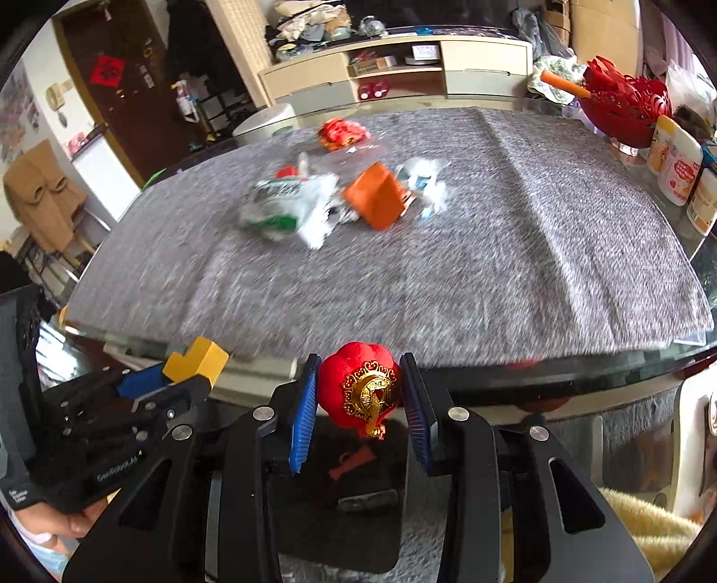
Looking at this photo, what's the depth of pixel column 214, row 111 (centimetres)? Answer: About 161.2 cm
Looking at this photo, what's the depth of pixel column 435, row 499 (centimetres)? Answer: About 37.1 cm
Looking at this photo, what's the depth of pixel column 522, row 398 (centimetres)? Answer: About 13.5 cm
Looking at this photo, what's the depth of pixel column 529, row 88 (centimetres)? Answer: About 89.4 cm
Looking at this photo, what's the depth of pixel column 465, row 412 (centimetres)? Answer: About 7.3 cm
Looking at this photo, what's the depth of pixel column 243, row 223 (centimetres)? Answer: About 27.3 cm
